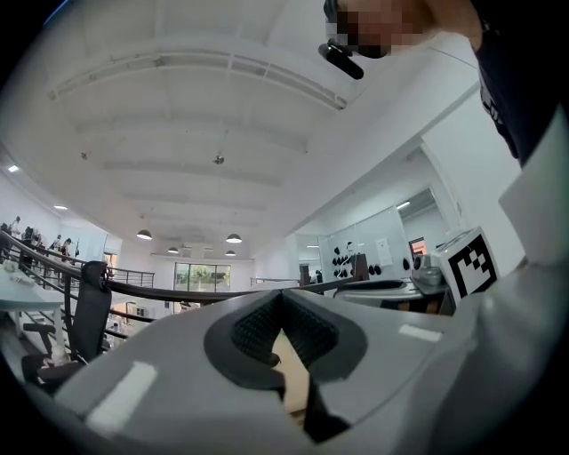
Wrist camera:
From where the picture was taken, the spot at pixel 389,252 is about 2.8 meters away.
Seen from the camera, the spot at pixel 178,125 lies at a depth of 1.9 meters.
The direct distance between the spot at pixel 182,248 and the spot at pixel 399,174 works out to 9.4 meters.
Given the spot at pixel 267,161 and the spot at pixel 182,248, the farther one from the lens is the spot at pixel 182,248.
From the lens, the spot at pixel 280,173 is about 3.7 meters away.
From the viewpoint of this photo, the spot at pixel 340,108 is 1.8 meters away.
